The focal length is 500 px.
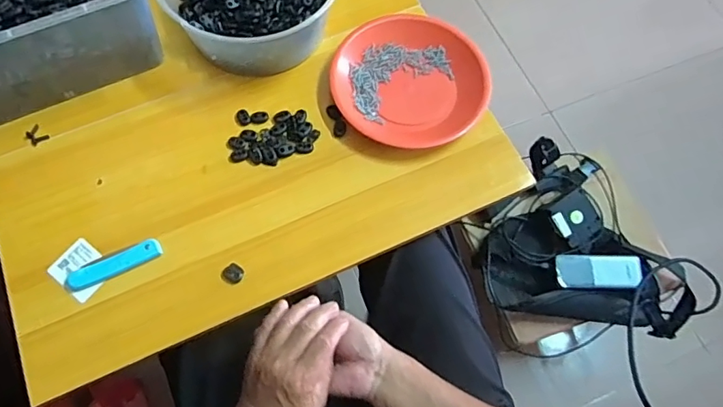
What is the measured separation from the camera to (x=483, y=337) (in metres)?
0.604

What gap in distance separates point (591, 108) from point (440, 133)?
49.25 inches

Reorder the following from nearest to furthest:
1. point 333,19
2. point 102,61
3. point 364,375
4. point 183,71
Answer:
point 364,375
point 102,61
point 183,71
point 333,19

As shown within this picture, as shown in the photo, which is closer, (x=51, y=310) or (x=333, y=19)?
(x=51, y=310)

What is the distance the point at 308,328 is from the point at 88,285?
9.68 inches

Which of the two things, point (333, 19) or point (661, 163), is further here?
point (661, 163)

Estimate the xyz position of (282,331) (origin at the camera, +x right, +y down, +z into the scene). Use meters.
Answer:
(-0.080, 0.130, 0.506)

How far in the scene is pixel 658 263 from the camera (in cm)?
85.8

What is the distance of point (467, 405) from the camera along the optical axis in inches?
19.45

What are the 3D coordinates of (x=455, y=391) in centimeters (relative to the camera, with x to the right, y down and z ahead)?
(9.3, 18.7, 50.5)

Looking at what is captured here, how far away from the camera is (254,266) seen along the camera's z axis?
0.607 meters

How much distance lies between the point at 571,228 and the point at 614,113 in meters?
0.944

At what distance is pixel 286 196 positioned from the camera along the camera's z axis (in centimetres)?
60.9

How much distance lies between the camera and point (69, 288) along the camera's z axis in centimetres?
52.9

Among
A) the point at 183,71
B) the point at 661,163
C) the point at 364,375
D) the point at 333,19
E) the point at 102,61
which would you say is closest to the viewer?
the point at 364,375

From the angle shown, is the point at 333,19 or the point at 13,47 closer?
the point at 13,47

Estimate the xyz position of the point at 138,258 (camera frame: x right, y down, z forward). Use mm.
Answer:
(-245, 61, 543)

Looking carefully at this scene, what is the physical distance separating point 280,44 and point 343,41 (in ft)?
0.280

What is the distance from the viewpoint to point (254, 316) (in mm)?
606

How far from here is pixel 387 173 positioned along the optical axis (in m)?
0.625

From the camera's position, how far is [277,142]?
609 mm

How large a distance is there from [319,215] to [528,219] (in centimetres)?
41.8

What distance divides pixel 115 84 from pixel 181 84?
0.083 m
